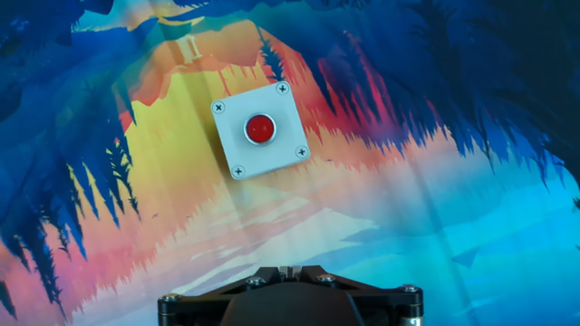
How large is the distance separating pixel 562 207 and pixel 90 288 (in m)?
0.528

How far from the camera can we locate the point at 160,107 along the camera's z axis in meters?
0.447

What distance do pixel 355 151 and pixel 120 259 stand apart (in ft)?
0.925

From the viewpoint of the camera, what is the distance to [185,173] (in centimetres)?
44.7

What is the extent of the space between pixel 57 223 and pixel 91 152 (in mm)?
84

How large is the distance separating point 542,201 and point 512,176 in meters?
0.044

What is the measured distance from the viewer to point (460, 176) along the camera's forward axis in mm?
456

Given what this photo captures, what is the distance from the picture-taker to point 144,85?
447 mm

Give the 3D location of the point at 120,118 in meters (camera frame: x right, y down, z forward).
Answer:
(-0.188, -0.055, 0.447)

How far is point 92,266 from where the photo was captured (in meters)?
0.444

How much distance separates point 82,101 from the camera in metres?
0.446

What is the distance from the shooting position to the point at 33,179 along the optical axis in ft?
1.449

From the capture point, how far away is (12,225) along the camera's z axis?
0.440 metres

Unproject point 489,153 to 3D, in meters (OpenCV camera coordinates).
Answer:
(0.219, -0.017, 0.458)

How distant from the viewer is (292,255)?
0.450 m

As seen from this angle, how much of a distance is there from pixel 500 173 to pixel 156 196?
0.381 meters

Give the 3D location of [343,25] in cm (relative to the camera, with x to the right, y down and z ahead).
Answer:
(5.5, -15.9, 45.6)

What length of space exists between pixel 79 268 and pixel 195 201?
0.143m
